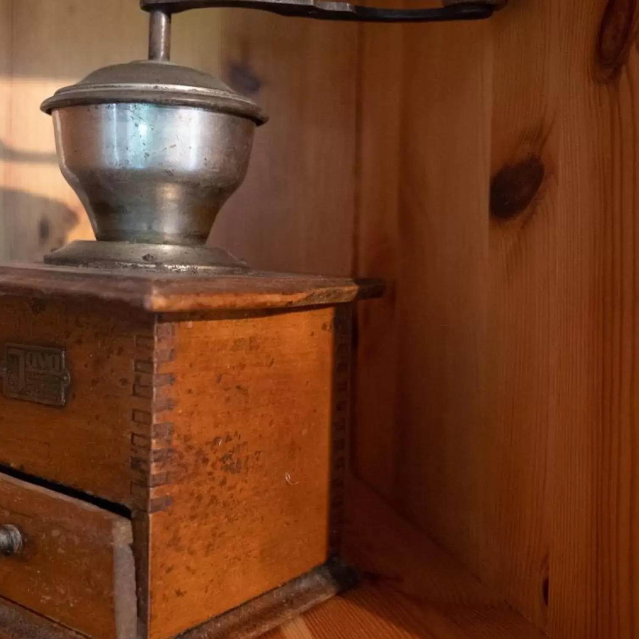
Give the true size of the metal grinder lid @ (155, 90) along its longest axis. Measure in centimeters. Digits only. 8.2
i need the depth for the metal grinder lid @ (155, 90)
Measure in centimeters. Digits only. 34.2
